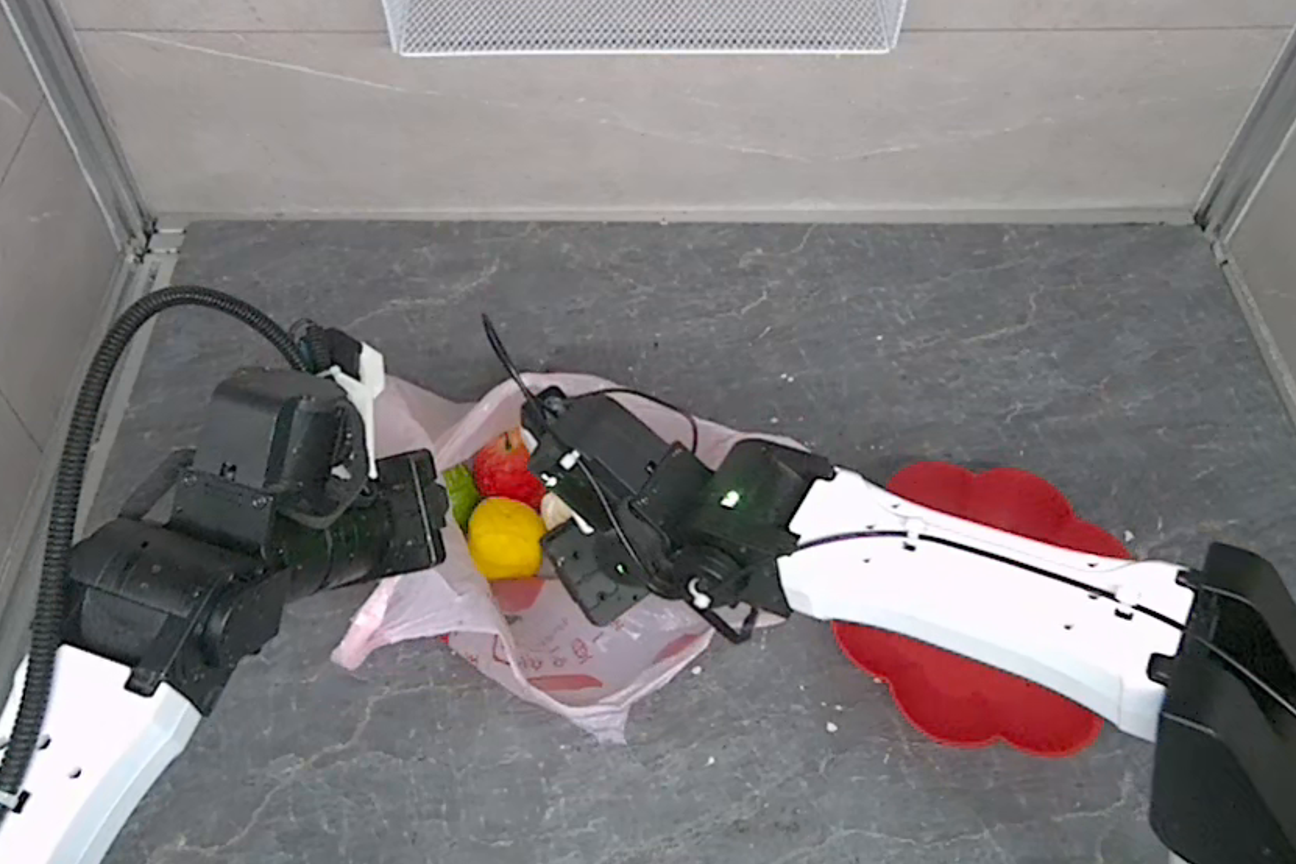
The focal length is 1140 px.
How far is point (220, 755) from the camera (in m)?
0.870
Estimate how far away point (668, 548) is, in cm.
61.2
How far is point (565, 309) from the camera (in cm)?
115.3
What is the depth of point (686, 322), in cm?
115.0
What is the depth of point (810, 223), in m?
1.239
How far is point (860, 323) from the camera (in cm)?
114.6
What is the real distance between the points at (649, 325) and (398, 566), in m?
0.539
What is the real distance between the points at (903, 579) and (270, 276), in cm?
84.2
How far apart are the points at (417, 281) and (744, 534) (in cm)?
69.4
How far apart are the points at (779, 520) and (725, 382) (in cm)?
53.6
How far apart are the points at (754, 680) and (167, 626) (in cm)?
55.1
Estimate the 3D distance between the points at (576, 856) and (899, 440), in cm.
46.4
